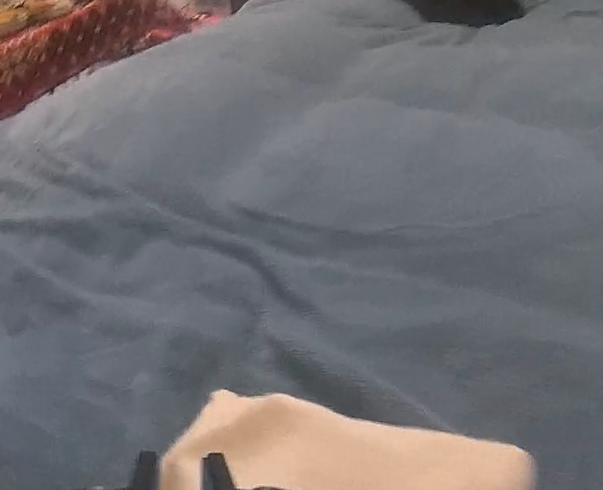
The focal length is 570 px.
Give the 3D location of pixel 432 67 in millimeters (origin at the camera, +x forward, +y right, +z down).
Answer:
(761, 190, -250)

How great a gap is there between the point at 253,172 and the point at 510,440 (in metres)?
0.331

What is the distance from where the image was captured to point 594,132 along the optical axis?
21.38 inches

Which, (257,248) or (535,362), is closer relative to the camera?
(535,362)

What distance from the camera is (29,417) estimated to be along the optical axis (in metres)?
0.258

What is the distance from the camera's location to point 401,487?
0.205 metres

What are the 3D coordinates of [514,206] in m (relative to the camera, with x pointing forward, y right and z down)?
(0.435, 0.172, -0.035)

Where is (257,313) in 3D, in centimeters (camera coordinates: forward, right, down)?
(36.6, -2.9, 4.4)

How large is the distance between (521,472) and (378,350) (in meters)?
0.131

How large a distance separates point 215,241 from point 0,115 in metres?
1.202

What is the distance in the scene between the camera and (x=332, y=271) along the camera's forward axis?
393mm

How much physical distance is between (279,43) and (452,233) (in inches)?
20.64

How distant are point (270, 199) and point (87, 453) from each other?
27.1 centimetres

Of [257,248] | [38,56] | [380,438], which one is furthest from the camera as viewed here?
[38,56]

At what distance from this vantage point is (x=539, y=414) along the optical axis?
275 mm

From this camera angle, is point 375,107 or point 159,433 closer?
point 159,433

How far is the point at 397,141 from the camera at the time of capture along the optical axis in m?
0.551

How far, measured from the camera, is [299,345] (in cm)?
33.1

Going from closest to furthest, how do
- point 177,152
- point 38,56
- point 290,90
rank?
point 177,152, point 290,90, point 38,56

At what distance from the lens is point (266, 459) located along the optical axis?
8.70 inches

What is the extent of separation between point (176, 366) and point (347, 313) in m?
0.111

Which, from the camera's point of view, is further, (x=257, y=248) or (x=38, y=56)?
(x=38, y=56)

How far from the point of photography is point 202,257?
0.413m
